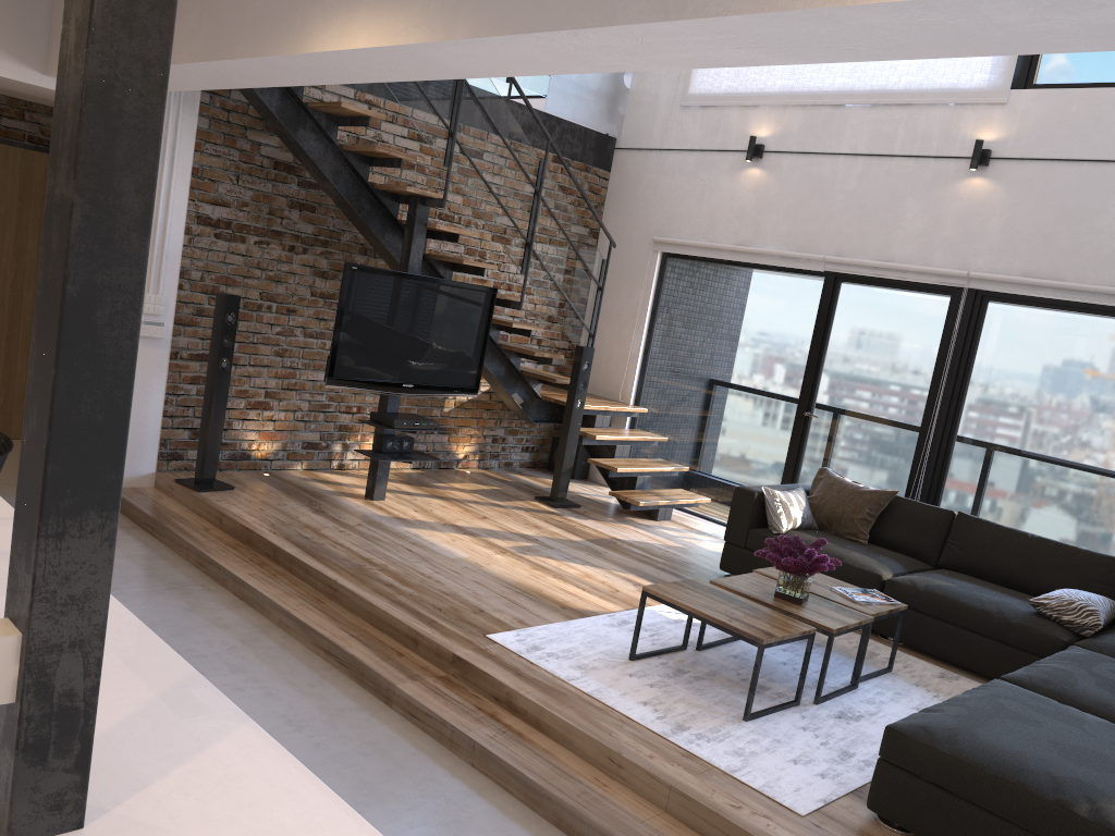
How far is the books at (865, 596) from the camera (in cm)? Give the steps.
Opposite edges: (833, 592), (896, 599)
Actual size ~ 31.1 cm
Size in the image = sqrt((896 - 833)**2 + (599 - 592)**2) = 63 px
Focal length ~ 970 px
Depth = focal length * actual size / size in the image = 970 * 31.1 / 63 = 478.8 cm
